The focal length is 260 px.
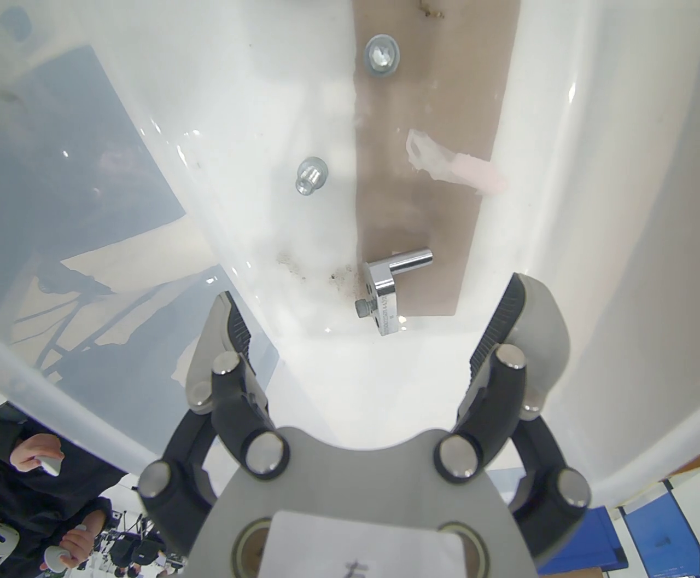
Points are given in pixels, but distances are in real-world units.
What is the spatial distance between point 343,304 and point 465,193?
9.5 cm

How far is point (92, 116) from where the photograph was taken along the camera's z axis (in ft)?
0.278

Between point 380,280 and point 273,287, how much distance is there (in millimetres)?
71

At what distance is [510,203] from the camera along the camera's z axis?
5.09 inches

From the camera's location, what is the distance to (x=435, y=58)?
95mm

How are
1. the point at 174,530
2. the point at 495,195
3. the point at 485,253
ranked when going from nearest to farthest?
the point at 174,530 → the point at 495,195 → the point at 485,253

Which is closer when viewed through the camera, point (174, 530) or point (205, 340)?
point (174, 530)

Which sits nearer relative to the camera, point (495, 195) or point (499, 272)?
point (495, 195)

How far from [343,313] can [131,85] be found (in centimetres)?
15.4

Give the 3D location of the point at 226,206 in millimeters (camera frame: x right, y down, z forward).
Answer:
(-68, -35, 129)

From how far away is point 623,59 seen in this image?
0.303ft

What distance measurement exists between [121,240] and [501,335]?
14.6 centimetres

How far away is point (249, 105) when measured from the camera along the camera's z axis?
103mm

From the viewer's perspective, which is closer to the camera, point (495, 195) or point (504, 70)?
point (504, 70)

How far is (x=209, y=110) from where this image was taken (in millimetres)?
104

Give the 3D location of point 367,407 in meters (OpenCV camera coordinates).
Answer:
(0.007, 0.129, 0.255)

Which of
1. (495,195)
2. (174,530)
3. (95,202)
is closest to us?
(174,530)

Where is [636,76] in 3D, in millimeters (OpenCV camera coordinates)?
(110, -80, 96)

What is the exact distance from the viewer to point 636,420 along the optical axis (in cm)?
9.7

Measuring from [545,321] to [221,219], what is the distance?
14.9 cm

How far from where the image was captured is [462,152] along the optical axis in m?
0.115

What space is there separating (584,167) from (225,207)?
0.173 metres

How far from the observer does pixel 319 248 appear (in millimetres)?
144
